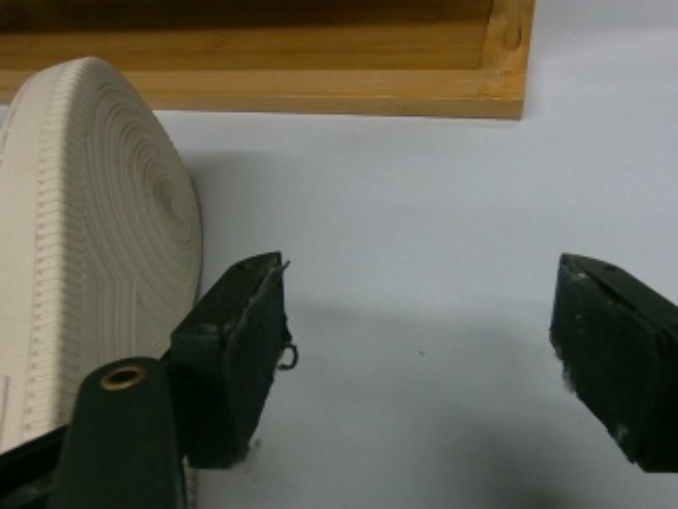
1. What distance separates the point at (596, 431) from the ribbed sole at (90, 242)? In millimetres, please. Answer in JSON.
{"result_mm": 138}
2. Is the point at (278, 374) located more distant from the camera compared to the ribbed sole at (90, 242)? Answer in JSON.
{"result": true}
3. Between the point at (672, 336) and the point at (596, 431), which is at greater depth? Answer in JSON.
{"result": "point at (596, 431)"}
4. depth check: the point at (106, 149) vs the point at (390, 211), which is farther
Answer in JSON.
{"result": "point at (390, 211)"}
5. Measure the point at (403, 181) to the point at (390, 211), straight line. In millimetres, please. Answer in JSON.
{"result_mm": 15}
